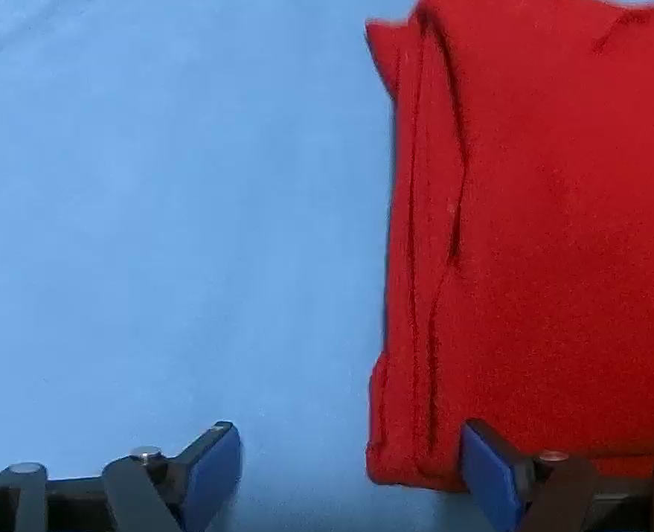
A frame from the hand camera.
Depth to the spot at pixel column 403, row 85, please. 0.230 meters.
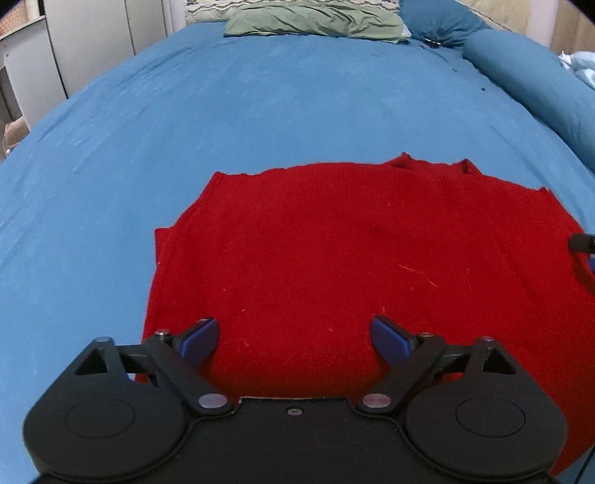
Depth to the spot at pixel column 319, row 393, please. 0.120 meters.
